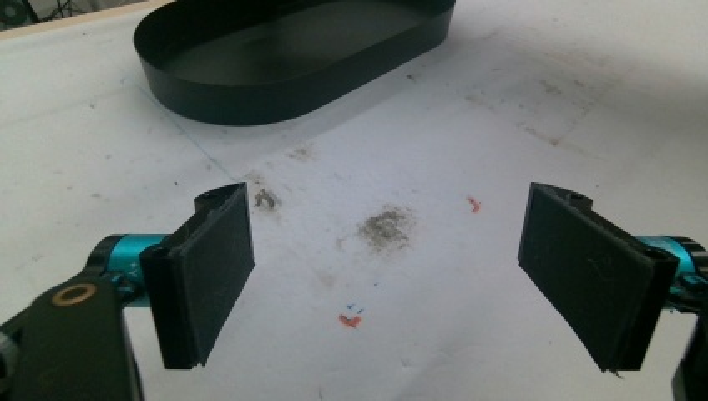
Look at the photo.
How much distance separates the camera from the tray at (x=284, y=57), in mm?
about 302 mm
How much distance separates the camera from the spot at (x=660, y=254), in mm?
about 66 mm
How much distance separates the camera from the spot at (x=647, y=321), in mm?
about 68 mm
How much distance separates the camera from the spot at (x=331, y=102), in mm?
about 265 mm
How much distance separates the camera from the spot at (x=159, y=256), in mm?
about 68 mm
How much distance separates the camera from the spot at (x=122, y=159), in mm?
about 213 mm
